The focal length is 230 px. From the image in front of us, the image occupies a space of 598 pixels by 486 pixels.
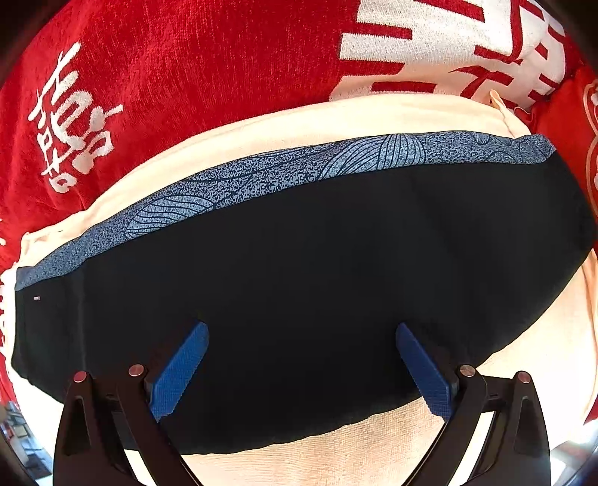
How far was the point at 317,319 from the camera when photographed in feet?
0.41

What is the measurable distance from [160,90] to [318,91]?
0.401ft

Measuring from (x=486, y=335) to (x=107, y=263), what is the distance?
296 mm

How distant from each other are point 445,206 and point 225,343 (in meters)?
0.17

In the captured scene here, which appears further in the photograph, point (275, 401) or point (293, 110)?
point (293, 110)

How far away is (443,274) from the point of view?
0.408ft

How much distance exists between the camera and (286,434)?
10.8 cm

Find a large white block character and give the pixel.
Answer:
(448, 40)

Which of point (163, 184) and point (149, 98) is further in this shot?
point (163, 184)

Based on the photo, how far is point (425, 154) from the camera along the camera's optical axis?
0.14 metres

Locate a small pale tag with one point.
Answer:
(36, 298)

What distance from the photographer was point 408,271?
0.13 meters

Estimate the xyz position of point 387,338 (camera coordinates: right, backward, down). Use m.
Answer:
(0.046, -0.114, 0.044)

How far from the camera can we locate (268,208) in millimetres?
145

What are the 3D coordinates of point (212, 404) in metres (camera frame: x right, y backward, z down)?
(-0.056, -0.117, 0.094)

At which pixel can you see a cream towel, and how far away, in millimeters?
(283, 123), 157 millimeters

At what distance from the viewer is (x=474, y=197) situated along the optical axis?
13.5 centimetres

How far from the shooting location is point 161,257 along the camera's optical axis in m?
0.15

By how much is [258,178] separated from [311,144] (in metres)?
0.05
